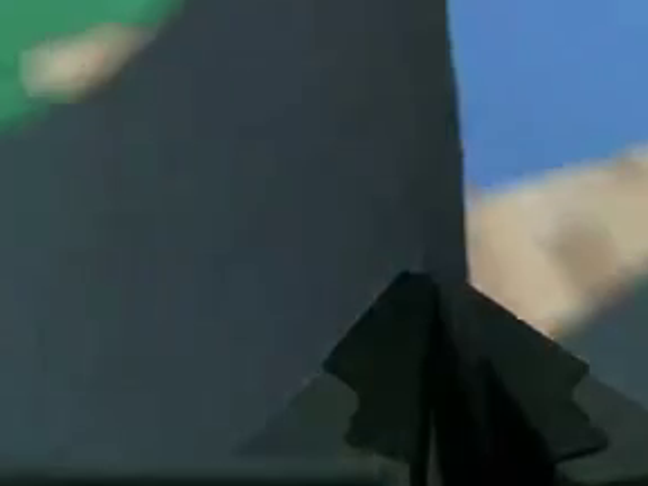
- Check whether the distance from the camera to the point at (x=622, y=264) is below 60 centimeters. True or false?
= True.
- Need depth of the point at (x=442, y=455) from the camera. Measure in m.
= 0.093
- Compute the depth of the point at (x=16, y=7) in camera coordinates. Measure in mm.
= 350
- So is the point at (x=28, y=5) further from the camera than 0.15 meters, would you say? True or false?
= True.
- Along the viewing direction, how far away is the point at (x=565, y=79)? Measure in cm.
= 41.7
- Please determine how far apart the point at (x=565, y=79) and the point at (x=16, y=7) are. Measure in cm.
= 29.8
